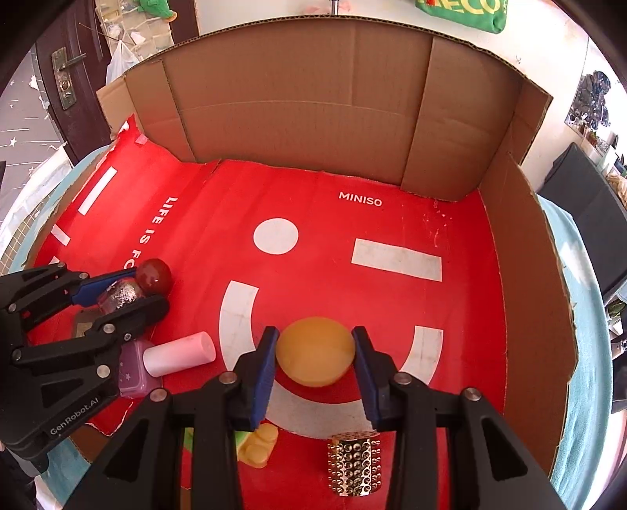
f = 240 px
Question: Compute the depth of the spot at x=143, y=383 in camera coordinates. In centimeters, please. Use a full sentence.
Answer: In camera coordinates, the spot at x=143, y=383 has a depth of 9.7 cm.

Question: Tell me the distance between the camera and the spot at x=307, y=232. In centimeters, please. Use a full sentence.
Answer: The spot at x=307, y=232 appears at a camera distance of 17.2 cm.

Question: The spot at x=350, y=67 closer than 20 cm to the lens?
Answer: yes

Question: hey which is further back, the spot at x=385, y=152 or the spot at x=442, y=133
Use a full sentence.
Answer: Of the spot at x=385, y=152 and the spot at x=442, y=133, the more distant from the viewpoint is the spot at x=385, y=152.

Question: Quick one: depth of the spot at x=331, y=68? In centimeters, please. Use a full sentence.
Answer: Looking through the camera, the spot at x=331, y=68 is about 11.9 cm away.

